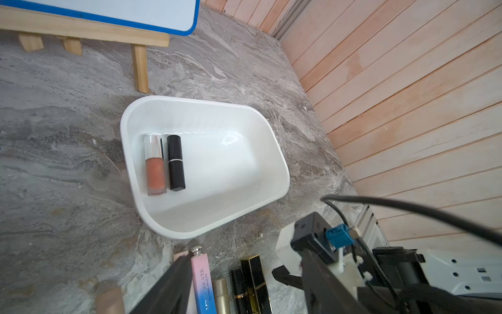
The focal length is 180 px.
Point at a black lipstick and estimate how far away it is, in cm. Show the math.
Pixel: (175, 163)
Endpoints: (172, 135), (178, 190)
Size in pixels = sqrt((178 - 172)**2 + (190 - 135)**2) = 55 px
Physical size ~ 7.7 cm
Depth = focal length * physical size / size in pixels = 180 * 7.7 / 55 = 25.2 cm
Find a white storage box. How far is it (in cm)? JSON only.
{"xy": [282, 168], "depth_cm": 31.5}
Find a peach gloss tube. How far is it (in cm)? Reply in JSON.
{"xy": [155, 168], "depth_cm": 22.3}
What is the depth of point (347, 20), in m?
0.58
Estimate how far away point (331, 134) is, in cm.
67.4
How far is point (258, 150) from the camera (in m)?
0.35
